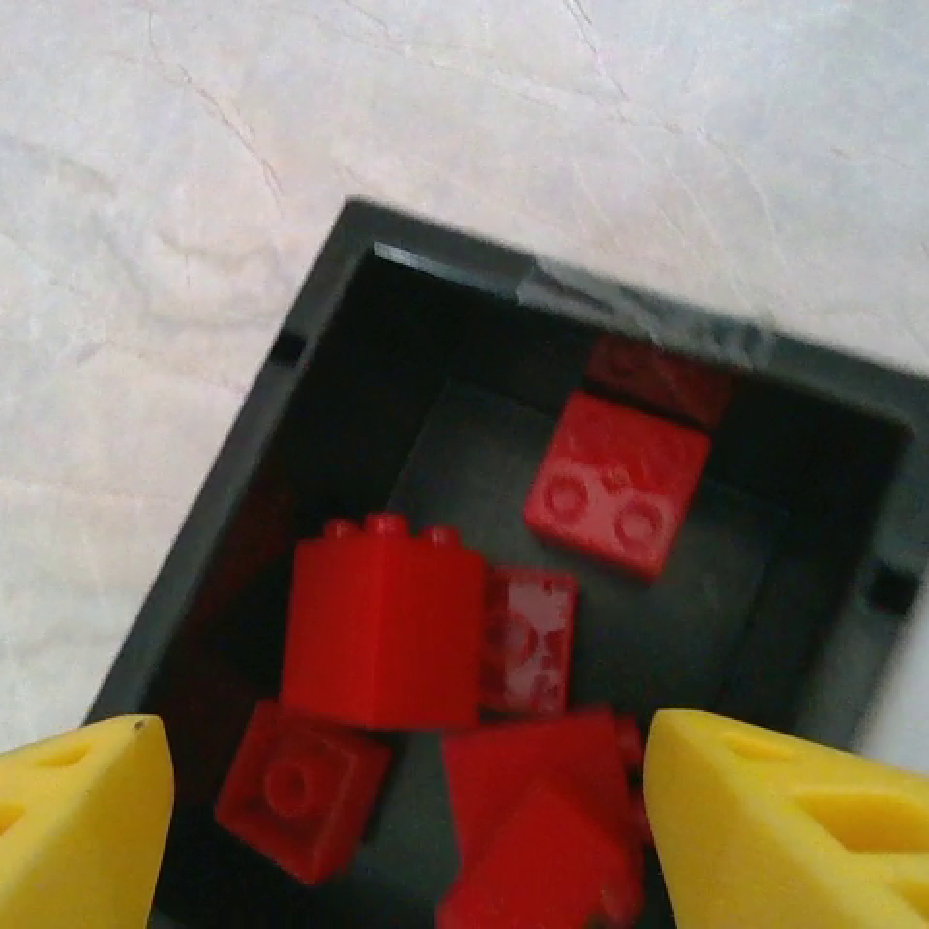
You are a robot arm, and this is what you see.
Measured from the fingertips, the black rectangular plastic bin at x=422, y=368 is 12.5 cm away.
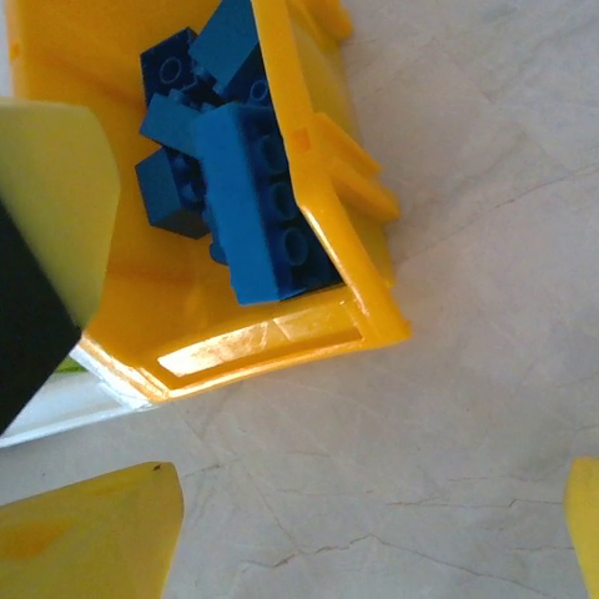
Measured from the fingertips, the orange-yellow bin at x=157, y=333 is 15.6 cm away.
